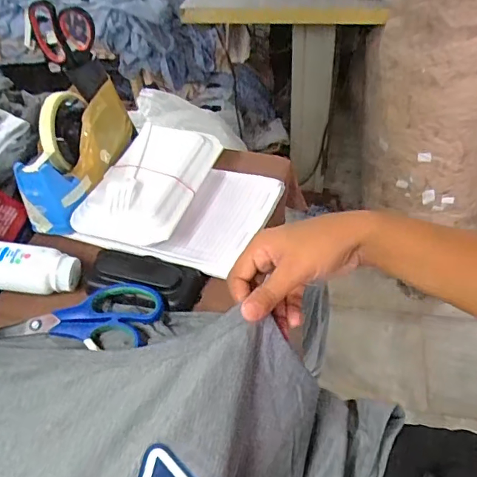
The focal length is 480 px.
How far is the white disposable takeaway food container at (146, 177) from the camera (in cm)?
50.9
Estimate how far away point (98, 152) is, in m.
0.493
